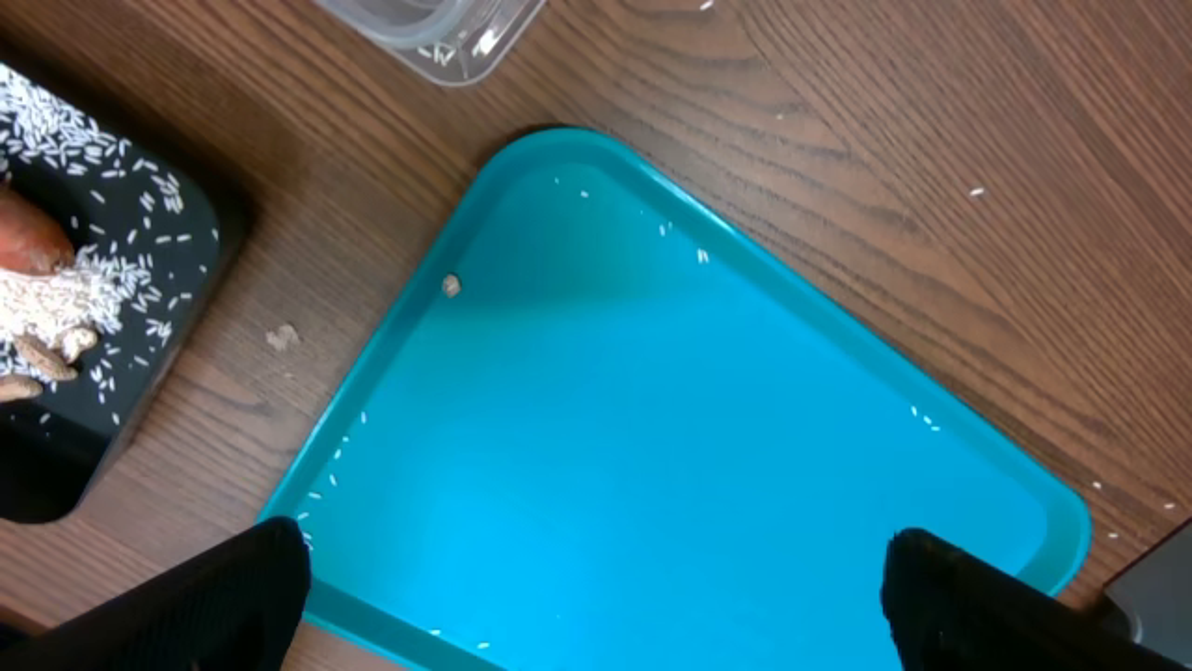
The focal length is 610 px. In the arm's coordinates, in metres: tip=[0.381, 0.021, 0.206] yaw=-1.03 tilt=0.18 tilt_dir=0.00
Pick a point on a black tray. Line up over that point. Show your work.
Black tray: at (67, 431)
Going straight down, the gripper lands at: (555, 280)
Error right in the image ≈ -0.243 m
Error up in the image ≈ -0.076 m
Image right, in the arm's axes = (cos(yaw), sin(yaw)) = (cos(-1.03), sin(-1.03)) = (0.515, -0.857)
Image up, in the arm's axes = (-sin(yaw), cos(yaw)) = (0.857, 0.515)
Move = error right * image right + error up * image up = -0.243 * (0.515, -0.857) + (-0.076) * (0.857, 0.515) = (-0.190, 0.169) m
New position = tip + move = (0.381, 0.021) + (-0.190, 0.169) = (0.191, 0.190) m
Length of the move = sqrt((-0.190)^2 + 0.169^2) = 0.254 m
Lined up before the move (within 0.02 m)? 0.254 >= 0.02, so no
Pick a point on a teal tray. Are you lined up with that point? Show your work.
Teal tray: at (623, 459)
Going straight down, the gripper lands at: (555, 280)
Error right in the image ≈ 0.036 m
Error up in the image ≈ -0.099 m
Image right, in the arm's axes = (cos(yaw), sin(yaw)) = (cos(-1.03), sin(-1.03)) = (0.515, -0.857)
Image up, in the arm's axes = (-sin(yaw), cos(yaw)) = (0.857, 0.515)
Move = error right * image right + error up * image up = 0.036 * (0.515, -0.857) + (-0.099) * (0.857, 0.515) = (-0.066, -0.082) m
New position = tip + move = (0.381, 0.021) + (-0.066, -0.082) = (0.315, -0.061) m
Length of the move = sqrt((-0.066)^2 + (-0.082)^2) = 0.105 m
Lined up (within 0.02 m)? 0.105 >= 0.02, so no
